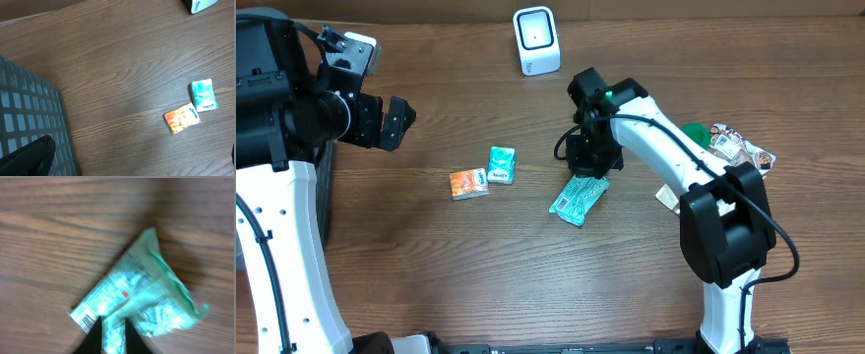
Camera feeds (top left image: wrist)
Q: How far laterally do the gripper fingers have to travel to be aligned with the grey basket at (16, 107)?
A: 18.7 cm to the left
